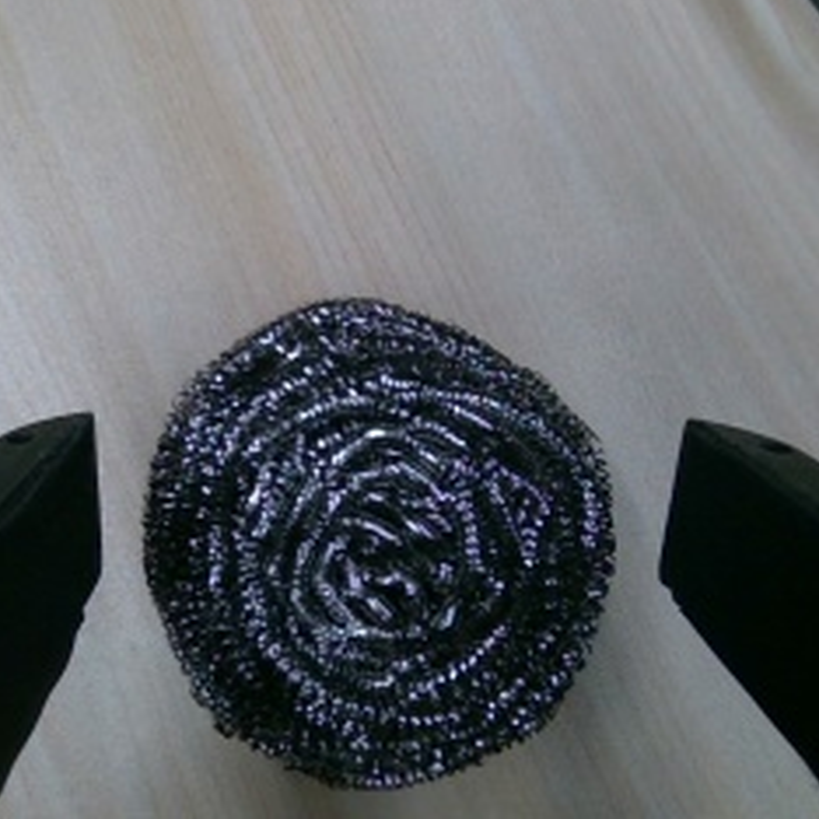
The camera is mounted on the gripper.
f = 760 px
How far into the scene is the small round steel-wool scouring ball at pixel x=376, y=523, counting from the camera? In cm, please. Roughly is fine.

9

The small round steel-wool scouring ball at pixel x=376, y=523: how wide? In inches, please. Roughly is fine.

2

